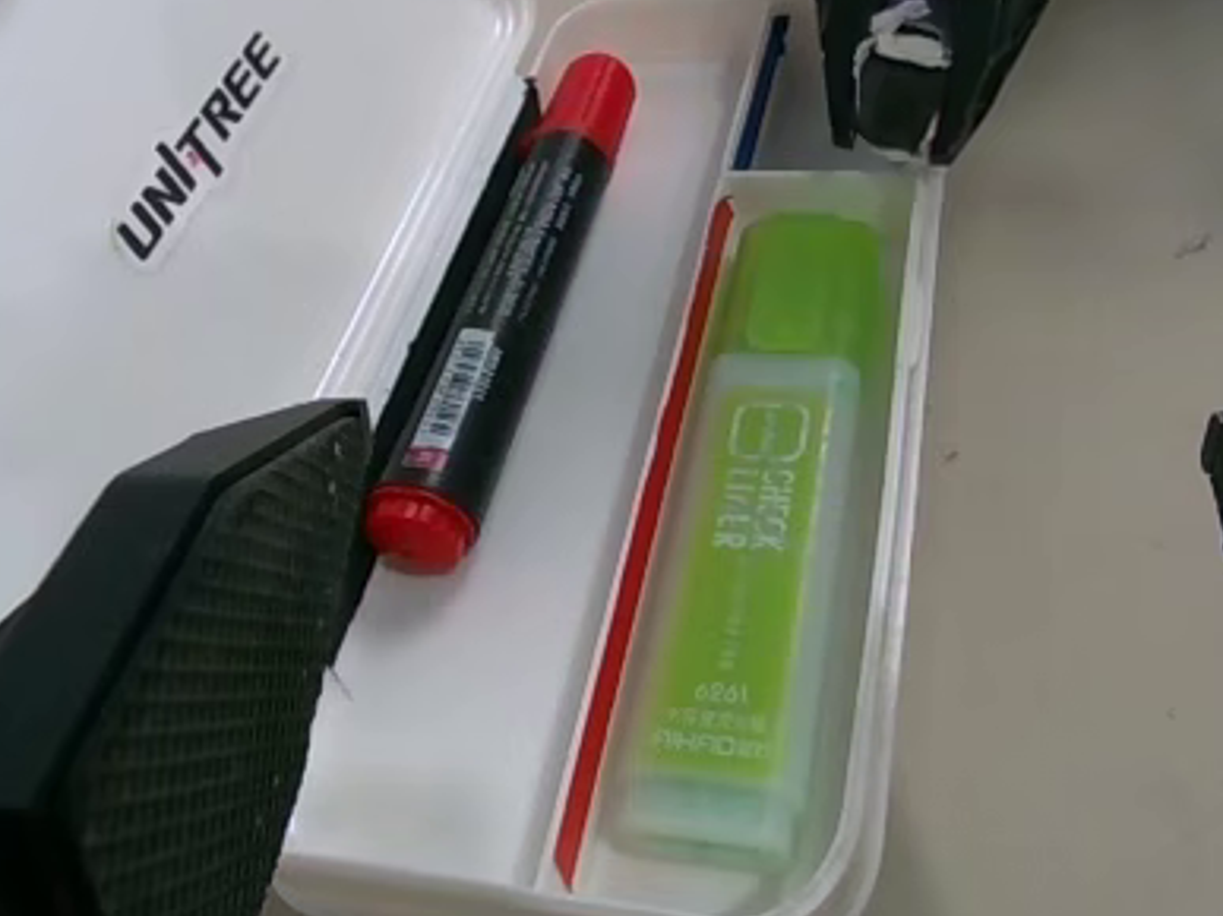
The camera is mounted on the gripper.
Operator: I'd like to know the width of the red marker.
A. 1.6 centimetres B. 3.1 centimetres C. 6.1 centimetres D. 11.9 centimetres
Robot: A.
Operator: Say the depth of the red marker.
A. 77.7 centimetres B. 33.3 centimetres C. 21.8 centimetres D. 50.9 centimetres
Robot: C.
